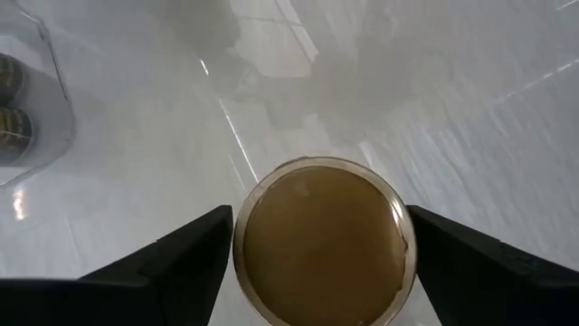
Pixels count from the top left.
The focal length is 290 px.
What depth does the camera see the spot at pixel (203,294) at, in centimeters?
Around 8.1 cm

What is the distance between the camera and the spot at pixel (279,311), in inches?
Around 3.5 in

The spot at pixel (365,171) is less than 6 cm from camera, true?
No

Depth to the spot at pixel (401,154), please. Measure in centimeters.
Around 19.9 cm

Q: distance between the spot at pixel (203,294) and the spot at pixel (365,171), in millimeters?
Around 59 mm

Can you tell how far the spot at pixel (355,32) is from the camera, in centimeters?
Around 21.8 cm

